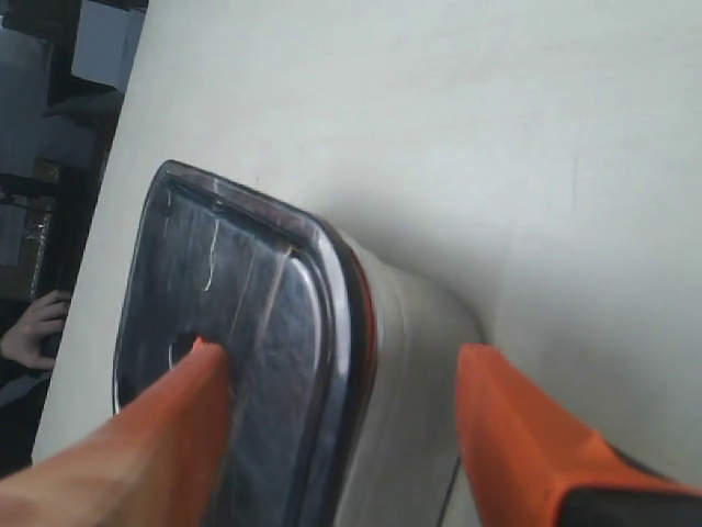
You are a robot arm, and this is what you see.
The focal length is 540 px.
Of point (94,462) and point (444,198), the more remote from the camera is point (444,198).
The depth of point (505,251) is 19.8 cm.
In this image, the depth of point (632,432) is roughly 15.1 cm.
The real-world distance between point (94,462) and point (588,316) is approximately 14.4 cm.
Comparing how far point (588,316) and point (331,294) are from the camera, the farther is point (588,316).
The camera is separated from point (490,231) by 20.5 cm.
